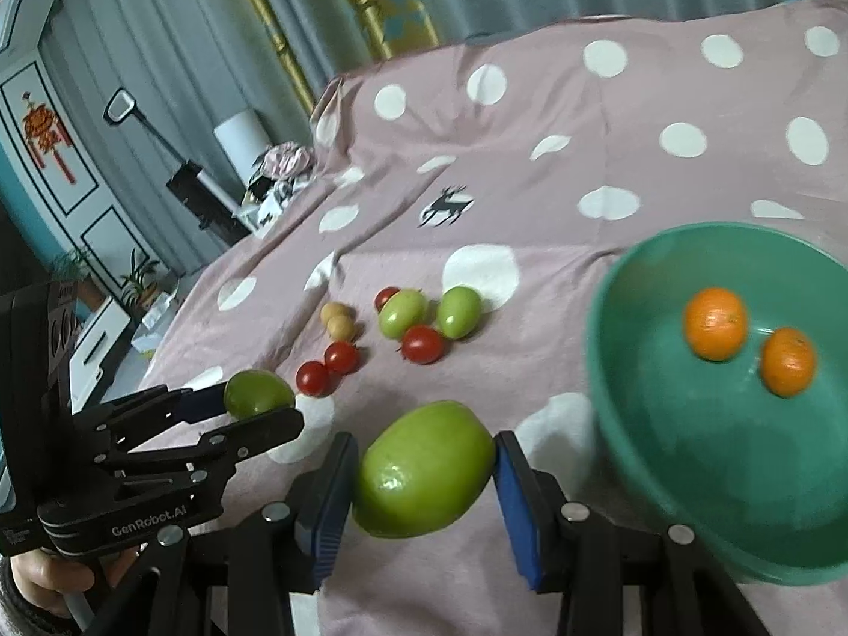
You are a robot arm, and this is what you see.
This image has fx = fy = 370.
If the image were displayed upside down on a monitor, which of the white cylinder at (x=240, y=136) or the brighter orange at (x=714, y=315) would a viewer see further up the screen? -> The brighter orange.
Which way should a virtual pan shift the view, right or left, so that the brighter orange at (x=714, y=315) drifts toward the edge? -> Left.
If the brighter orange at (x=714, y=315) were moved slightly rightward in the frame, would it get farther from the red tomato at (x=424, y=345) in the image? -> Yes.
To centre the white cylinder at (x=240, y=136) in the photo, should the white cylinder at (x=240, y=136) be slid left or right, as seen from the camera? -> Right.
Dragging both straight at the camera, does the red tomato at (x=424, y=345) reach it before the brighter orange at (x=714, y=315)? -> No.
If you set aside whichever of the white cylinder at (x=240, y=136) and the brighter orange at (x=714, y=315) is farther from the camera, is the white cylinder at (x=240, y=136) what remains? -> No.
